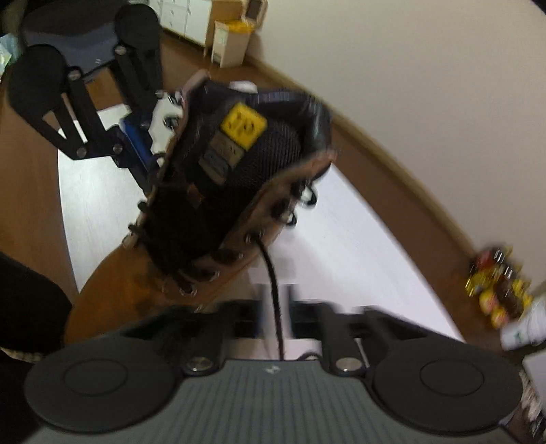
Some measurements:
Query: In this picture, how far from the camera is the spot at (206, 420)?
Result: 1.5 inches
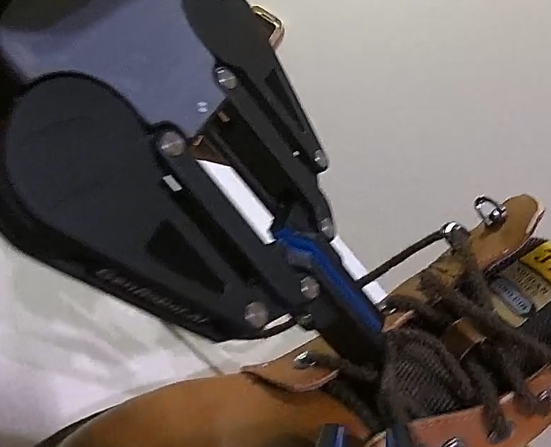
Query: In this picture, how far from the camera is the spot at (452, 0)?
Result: 73.7 inches
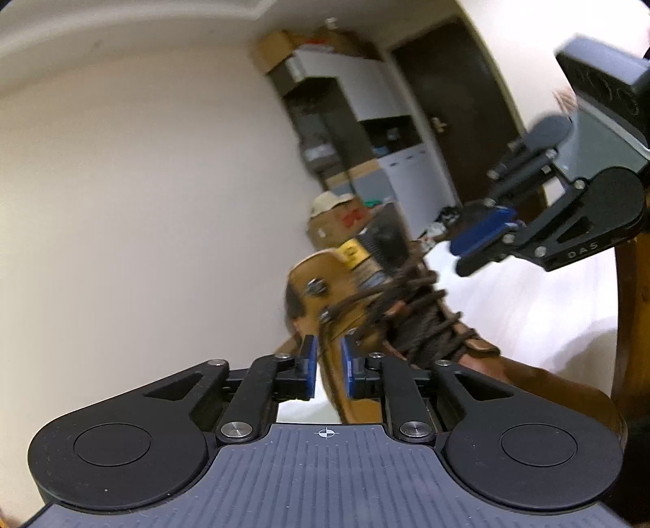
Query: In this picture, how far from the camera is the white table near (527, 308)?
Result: 13.7 inches
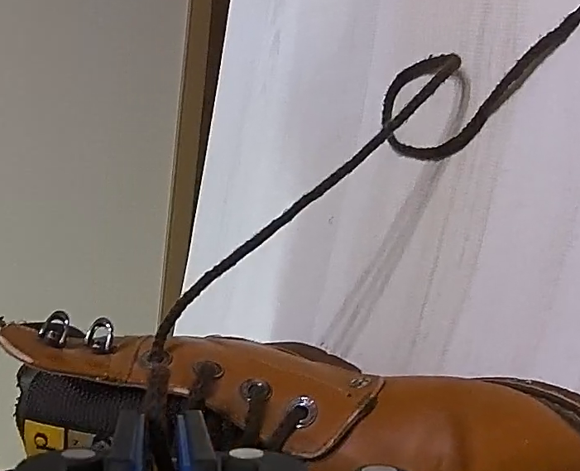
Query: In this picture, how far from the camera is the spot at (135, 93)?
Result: 71.1 inches
